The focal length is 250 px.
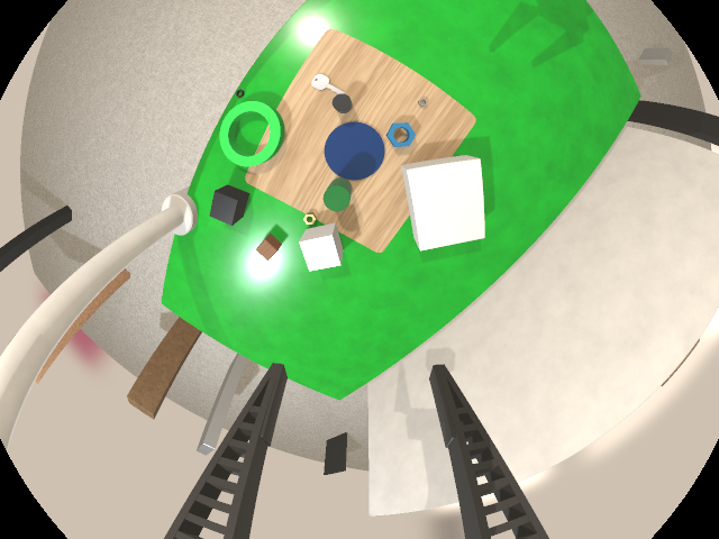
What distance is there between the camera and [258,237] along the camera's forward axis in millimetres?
446

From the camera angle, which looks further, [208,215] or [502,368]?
[502,368]

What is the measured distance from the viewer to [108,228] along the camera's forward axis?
135.0cm

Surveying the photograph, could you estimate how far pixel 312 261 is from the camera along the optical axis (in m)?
0.406

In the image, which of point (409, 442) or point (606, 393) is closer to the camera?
point (606, 393)

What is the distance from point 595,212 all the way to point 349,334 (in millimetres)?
719

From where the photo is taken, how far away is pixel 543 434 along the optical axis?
30.3 cm

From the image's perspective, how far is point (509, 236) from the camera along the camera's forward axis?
0.437 m

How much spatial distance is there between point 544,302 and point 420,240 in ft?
1.234

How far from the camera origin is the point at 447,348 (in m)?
0.673

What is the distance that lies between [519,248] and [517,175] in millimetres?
159

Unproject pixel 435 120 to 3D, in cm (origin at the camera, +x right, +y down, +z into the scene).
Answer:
(12.2, -24.0, 33.6)

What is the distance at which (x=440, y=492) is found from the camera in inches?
15.00

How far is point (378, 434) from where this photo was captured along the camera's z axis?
2.215 ft

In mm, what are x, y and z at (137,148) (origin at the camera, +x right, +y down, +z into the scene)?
(-1527, -831, 1063)

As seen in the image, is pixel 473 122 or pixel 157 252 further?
pixel 157 252

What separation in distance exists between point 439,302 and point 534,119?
0.429 metres
